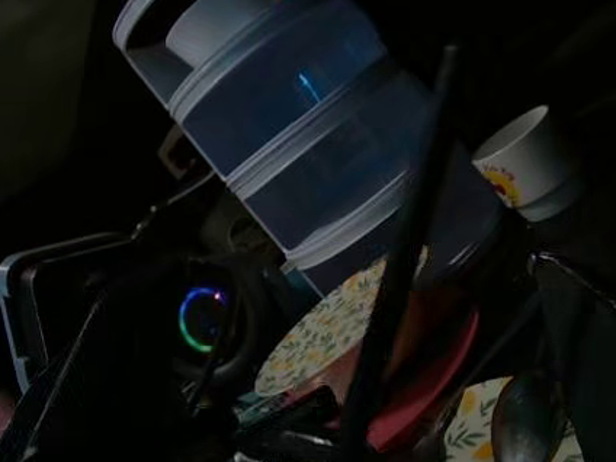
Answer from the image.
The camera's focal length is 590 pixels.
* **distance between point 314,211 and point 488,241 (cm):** 17.7
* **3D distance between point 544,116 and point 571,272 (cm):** 47.7
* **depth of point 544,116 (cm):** 52.4
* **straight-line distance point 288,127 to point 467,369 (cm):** 29.4
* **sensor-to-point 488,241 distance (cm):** 58.4
